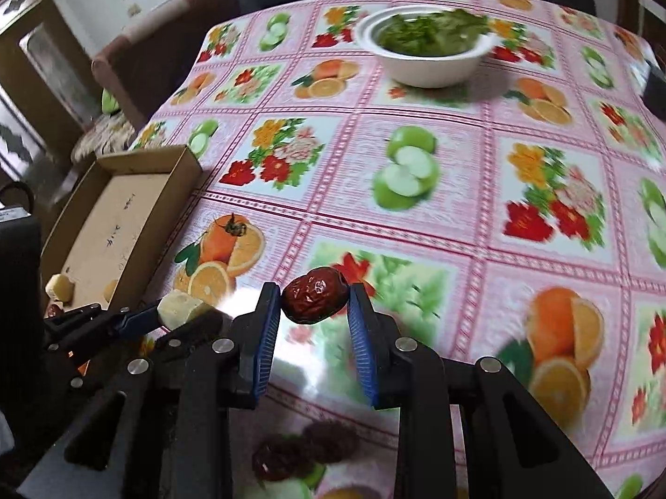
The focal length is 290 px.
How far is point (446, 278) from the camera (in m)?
0.16
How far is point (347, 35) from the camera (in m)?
0.34
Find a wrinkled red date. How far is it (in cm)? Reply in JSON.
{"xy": [315, 295], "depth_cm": 11.6}
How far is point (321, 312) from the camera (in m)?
0.12
